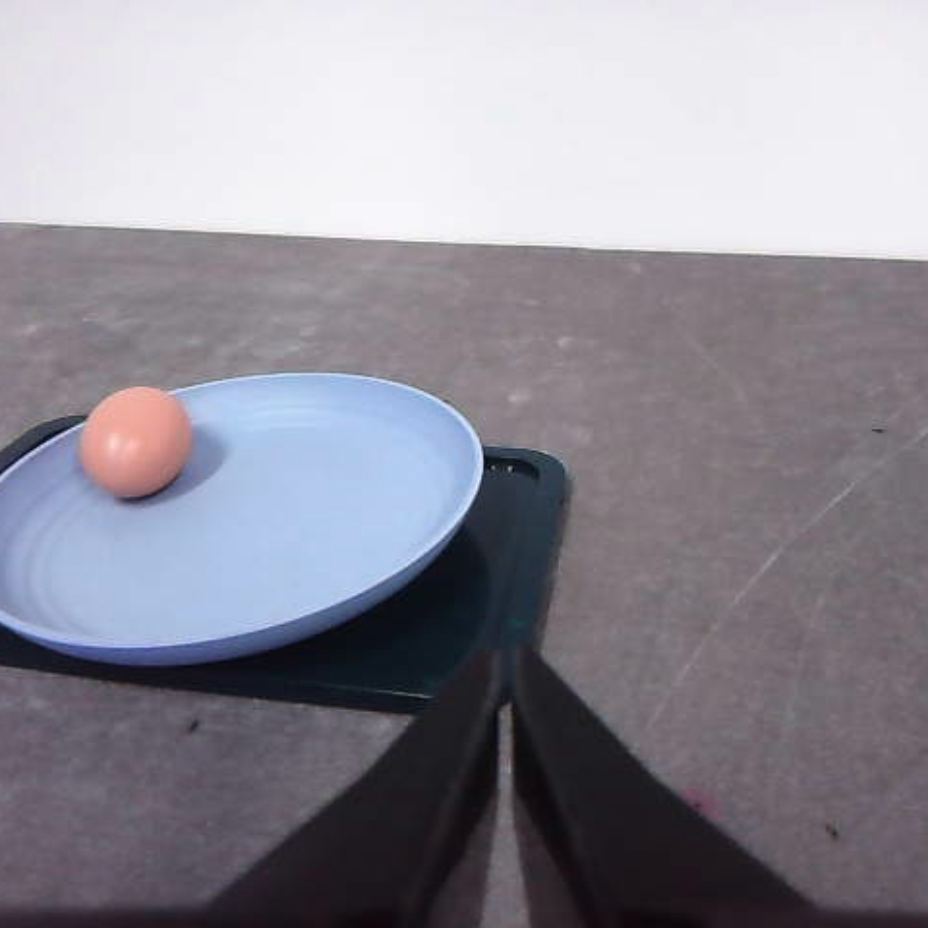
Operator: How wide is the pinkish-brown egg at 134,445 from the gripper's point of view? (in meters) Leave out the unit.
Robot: 0.043
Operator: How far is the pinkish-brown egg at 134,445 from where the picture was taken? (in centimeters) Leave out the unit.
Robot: 36.4
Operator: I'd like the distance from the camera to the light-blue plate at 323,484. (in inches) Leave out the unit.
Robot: 15.3
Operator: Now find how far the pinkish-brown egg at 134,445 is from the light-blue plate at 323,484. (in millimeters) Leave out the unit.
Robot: 79
